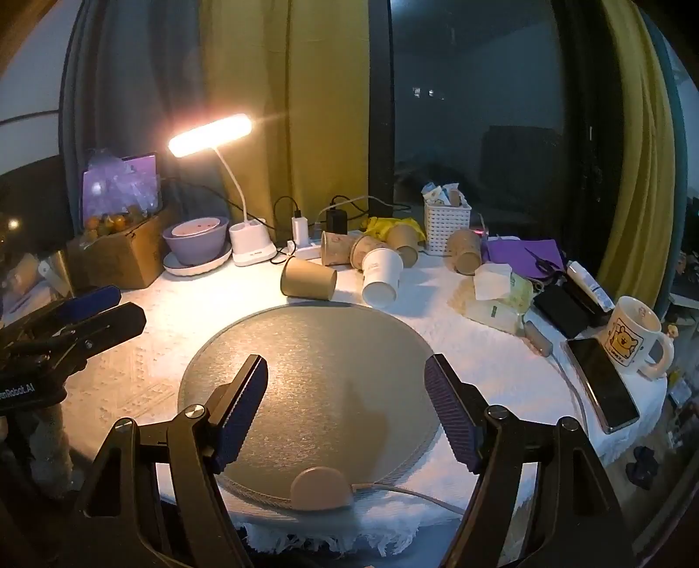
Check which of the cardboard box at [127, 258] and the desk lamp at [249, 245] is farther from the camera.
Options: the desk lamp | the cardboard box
the desk lamp
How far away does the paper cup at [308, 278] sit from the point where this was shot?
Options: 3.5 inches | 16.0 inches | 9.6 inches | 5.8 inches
16.0 inches
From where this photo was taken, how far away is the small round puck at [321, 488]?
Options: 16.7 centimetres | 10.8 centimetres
16.7 centimetres
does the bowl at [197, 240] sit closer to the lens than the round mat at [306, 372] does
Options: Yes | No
No
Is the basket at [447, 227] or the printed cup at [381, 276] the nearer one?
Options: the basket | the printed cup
the printed cup
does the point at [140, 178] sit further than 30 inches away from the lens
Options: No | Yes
No
